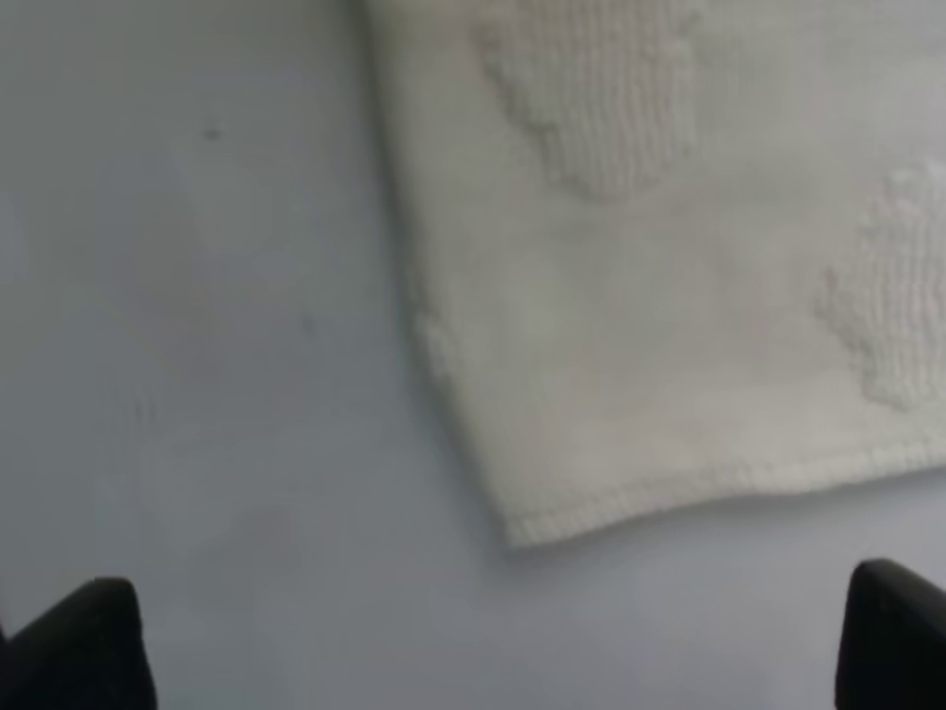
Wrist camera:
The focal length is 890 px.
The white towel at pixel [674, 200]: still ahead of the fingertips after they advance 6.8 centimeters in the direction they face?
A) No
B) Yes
A
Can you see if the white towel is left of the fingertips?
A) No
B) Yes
A
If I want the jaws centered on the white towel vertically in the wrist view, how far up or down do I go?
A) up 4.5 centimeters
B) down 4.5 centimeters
A
